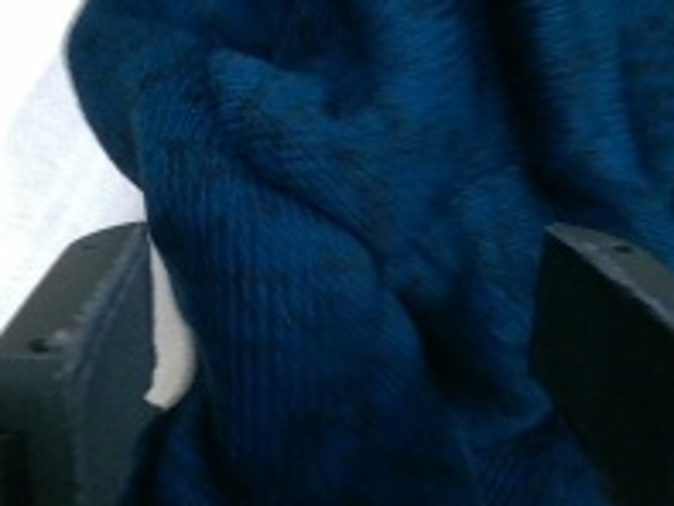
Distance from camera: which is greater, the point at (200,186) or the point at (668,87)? The point at (668,87)
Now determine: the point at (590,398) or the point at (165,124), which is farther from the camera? The point at (165,124)
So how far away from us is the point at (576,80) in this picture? 15.4cm
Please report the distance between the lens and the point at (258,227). 11.6cm
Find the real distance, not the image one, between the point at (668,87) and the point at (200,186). 12.8cm
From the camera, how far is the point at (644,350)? 8.1cm
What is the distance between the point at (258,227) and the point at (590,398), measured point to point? 5.3cm
